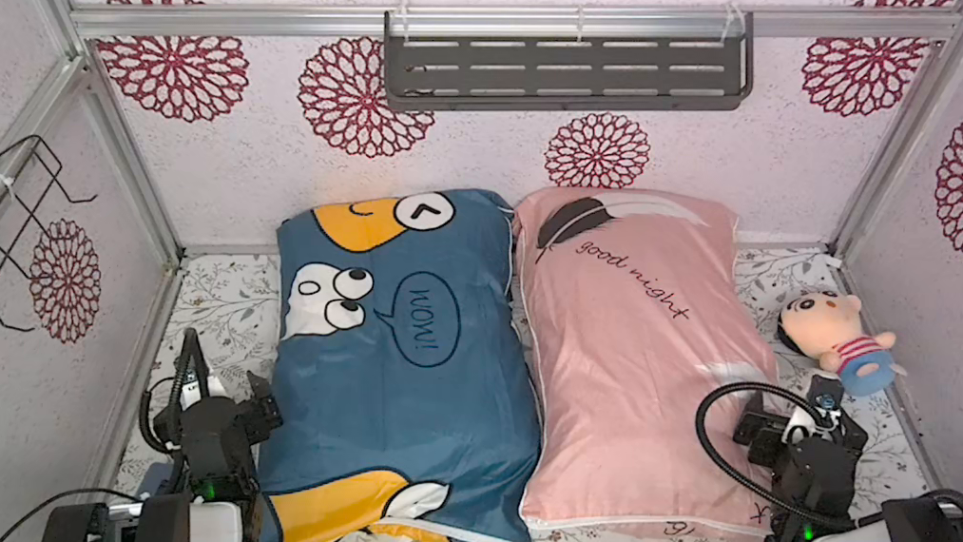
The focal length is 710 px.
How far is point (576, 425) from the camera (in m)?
0.862
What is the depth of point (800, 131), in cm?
111.5
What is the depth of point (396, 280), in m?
1.080
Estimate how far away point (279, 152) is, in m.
1.130
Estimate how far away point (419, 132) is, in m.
1.112
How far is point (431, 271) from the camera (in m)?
1.089
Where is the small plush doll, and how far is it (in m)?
(821, 321), 1.038 m
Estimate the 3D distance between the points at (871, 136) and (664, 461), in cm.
66.8
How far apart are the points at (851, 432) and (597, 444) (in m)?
0.299
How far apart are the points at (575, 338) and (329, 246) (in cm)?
43.7
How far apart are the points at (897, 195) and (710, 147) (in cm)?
31.8
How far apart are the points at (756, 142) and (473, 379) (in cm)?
59.8
